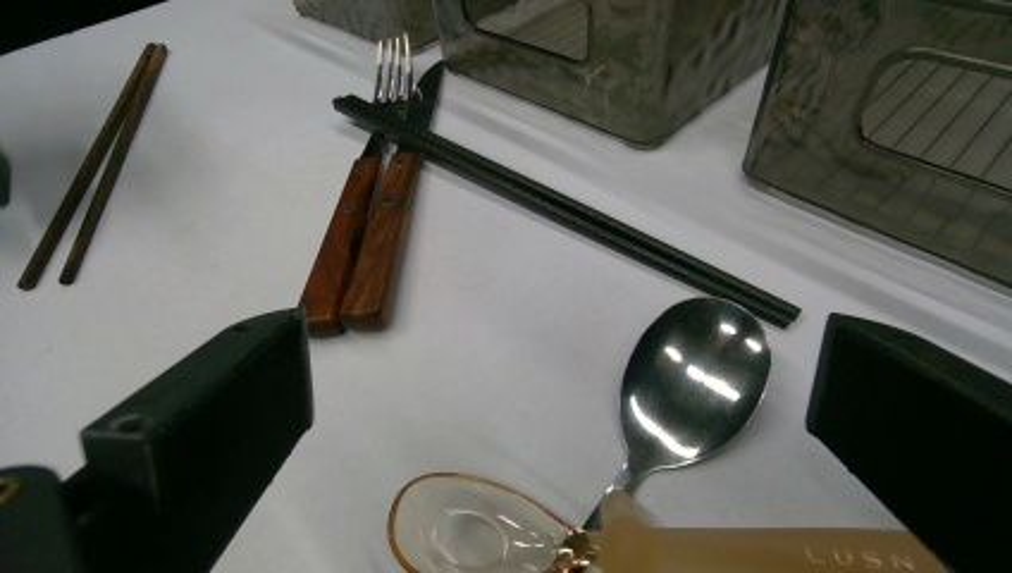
### What would you say the width of the spoon is (m)? Tell me briefly.
Somewhere near 0.035 m.

### What distance is the spoon from the camera at (m)? Tell me briefly.
0.142 m from the camera.

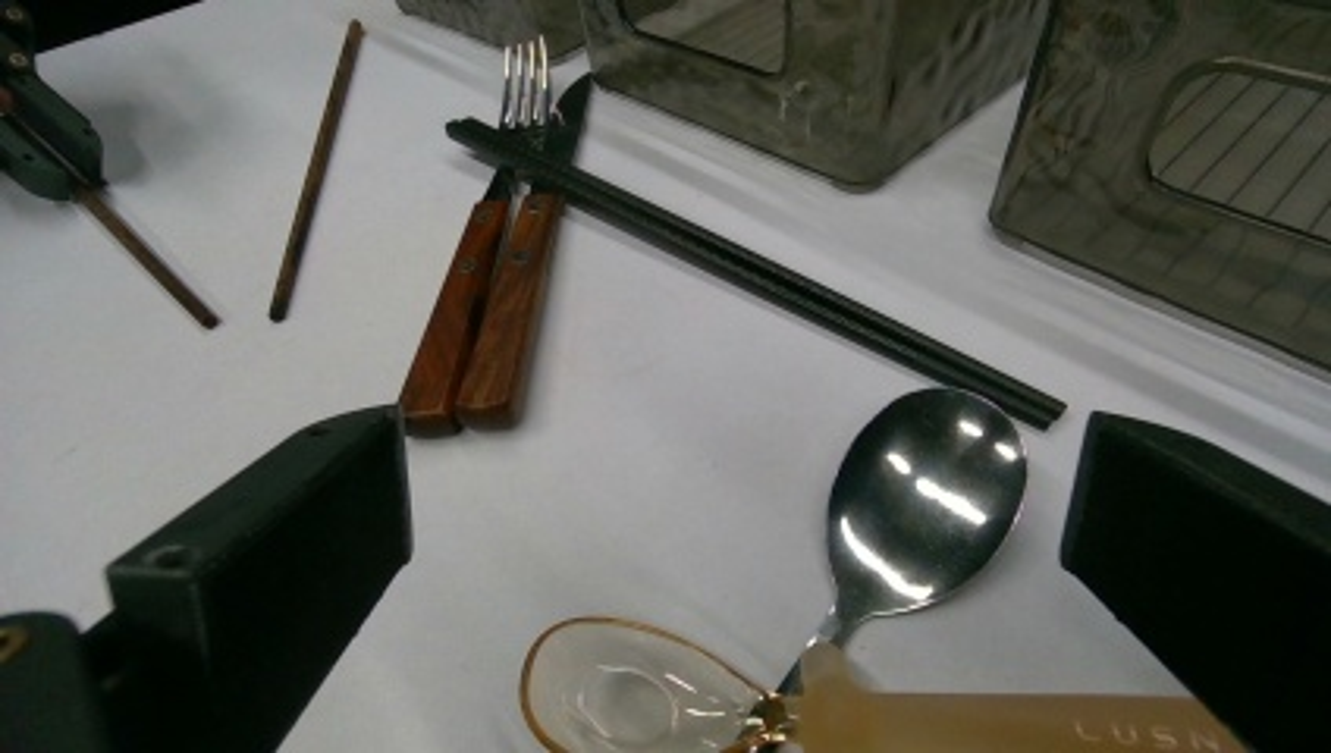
### What distance is the metal spoon from the camera at (m)? Tell me briefly.
0.141 m from the camera.

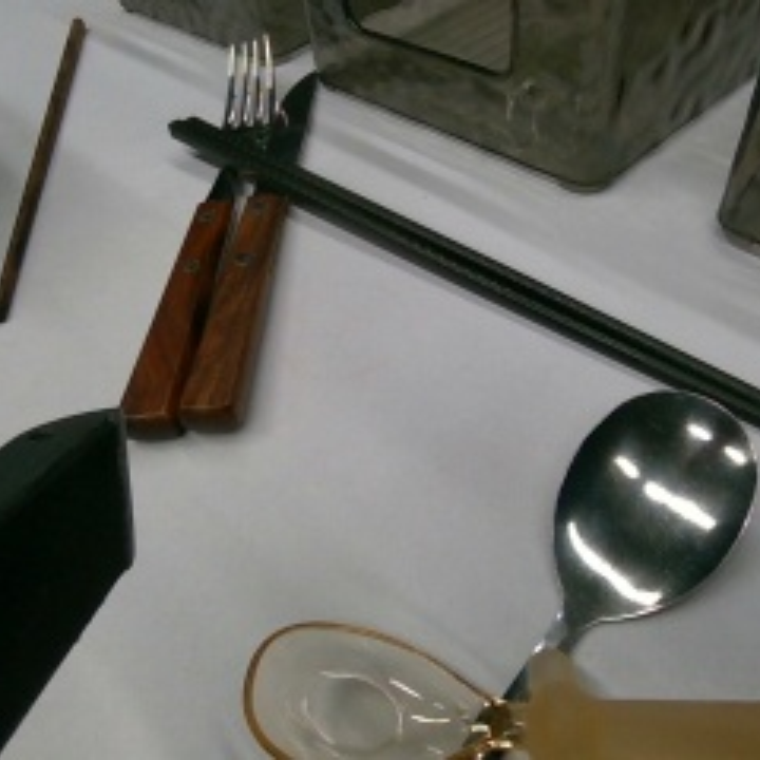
### What distance is the metal spoon from the camera at (m)? Tell me briefly.
0.140 m from the camera.

